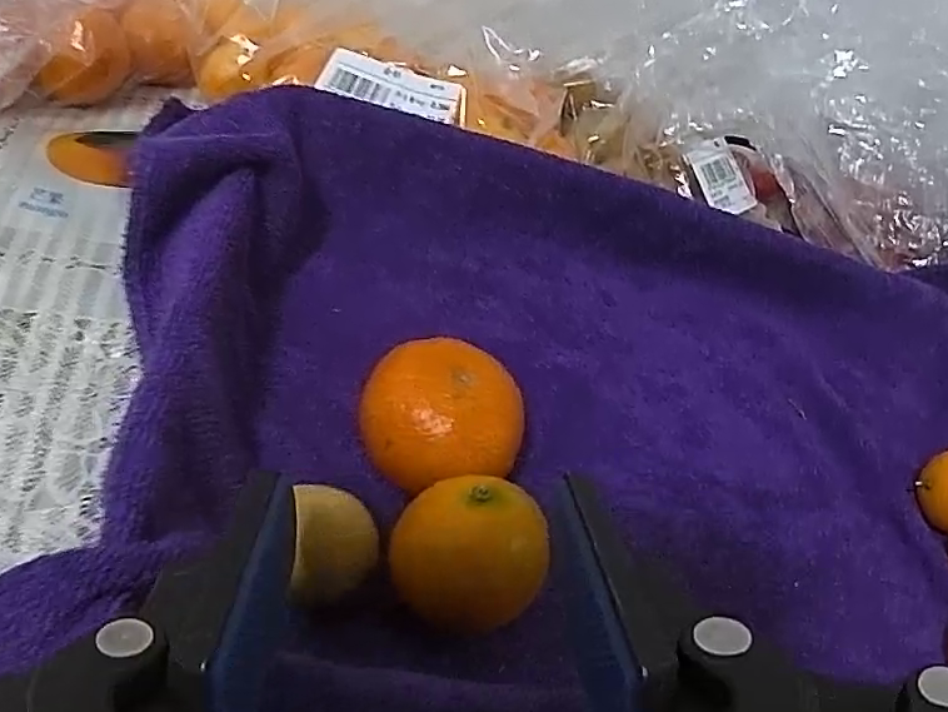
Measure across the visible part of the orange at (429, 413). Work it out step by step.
Actual size ≈ 3.9 cm
Endpoints: (359, 428), (520, 395)
Size in pixels = √((520 − 359)² + (428 − 395)²) = 164 px
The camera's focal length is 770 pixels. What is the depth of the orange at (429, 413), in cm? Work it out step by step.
Depth = focal length × actual size ÷ size in pixels = 770 × 3.9 ÷ 164 = 18.3 cm
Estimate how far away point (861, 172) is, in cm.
35.5
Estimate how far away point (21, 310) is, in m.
0.194
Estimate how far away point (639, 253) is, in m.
0.293
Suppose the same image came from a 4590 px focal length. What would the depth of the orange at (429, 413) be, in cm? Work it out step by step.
Depth = focal length × actual size ÷ size in pixels = 4590 × 3.9 ÷ 164 = 109.2 cm
